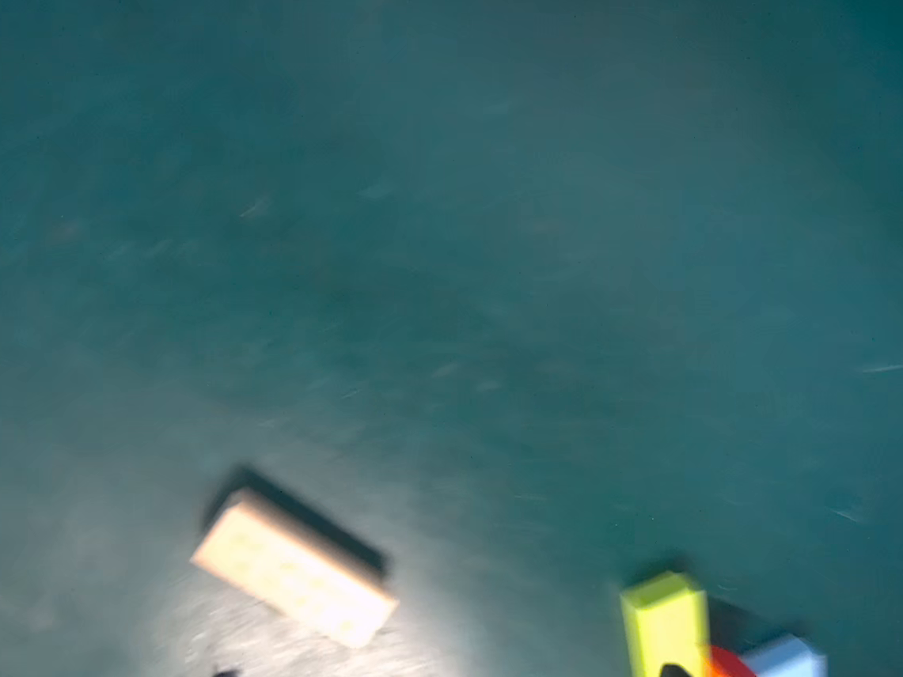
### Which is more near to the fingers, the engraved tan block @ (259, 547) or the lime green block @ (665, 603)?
The engraved tan block.

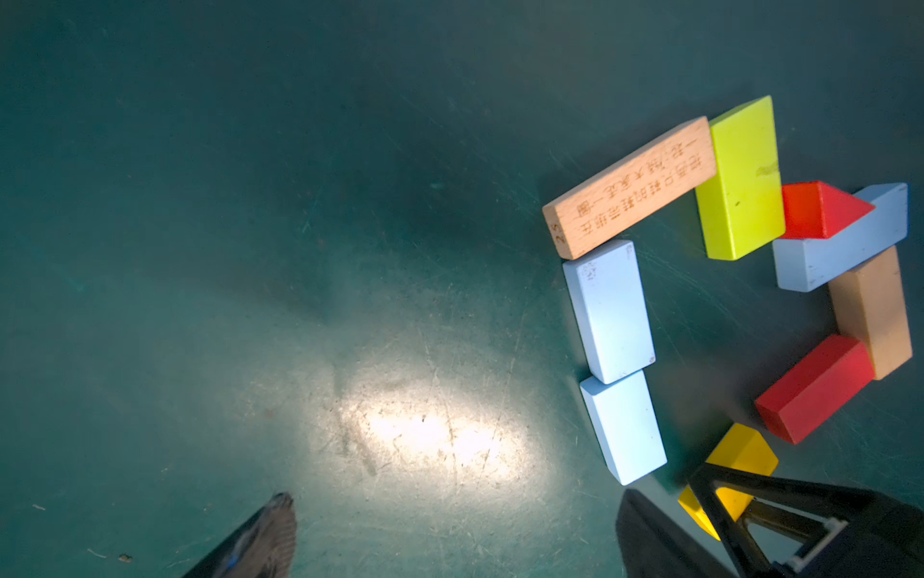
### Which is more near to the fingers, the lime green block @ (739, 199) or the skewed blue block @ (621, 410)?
The skewed blue block.

